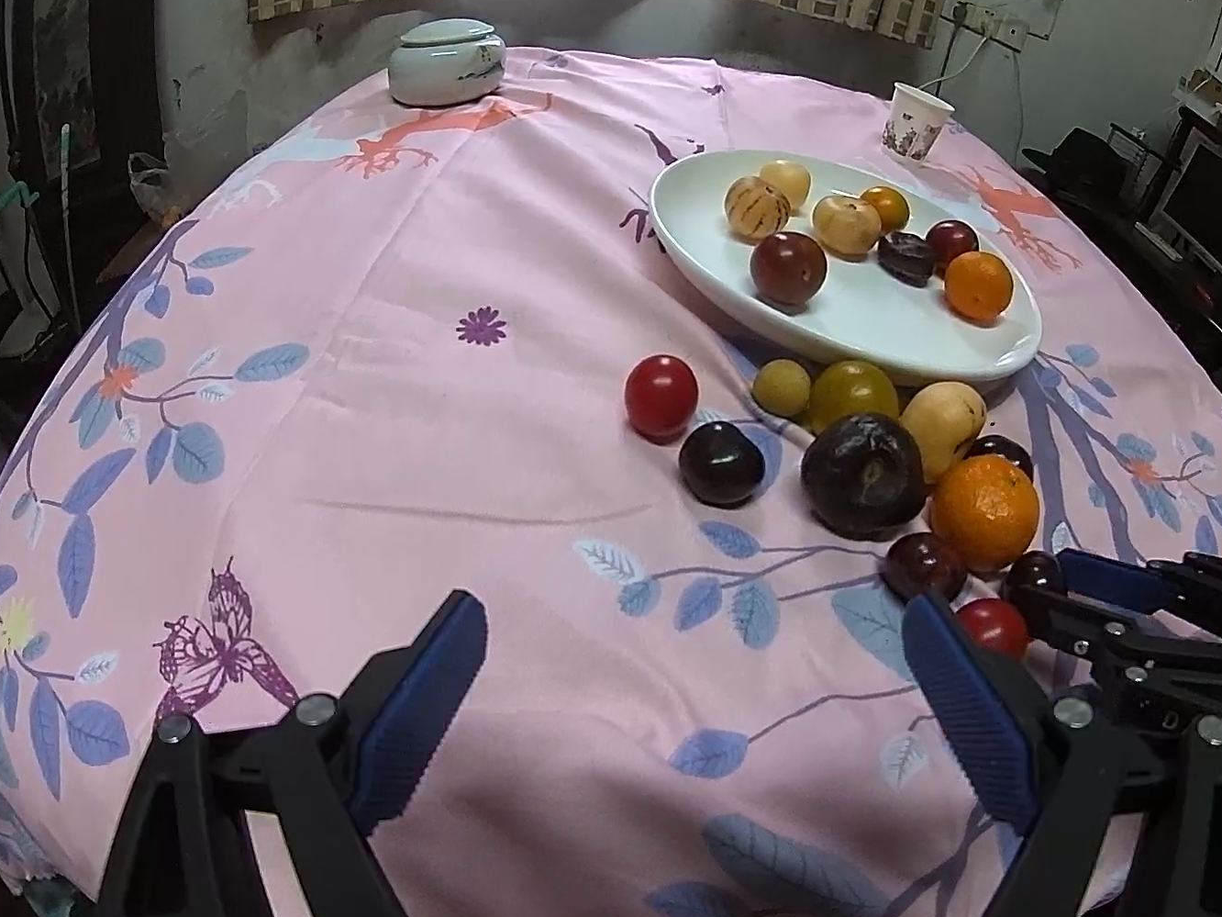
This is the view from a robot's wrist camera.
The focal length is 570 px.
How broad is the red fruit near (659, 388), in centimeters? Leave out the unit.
3.2
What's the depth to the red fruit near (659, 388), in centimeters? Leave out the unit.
21.8
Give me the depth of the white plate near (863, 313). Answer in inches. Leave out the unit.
12.1
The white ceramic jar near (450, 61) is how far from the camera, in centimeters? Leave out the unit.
45.1
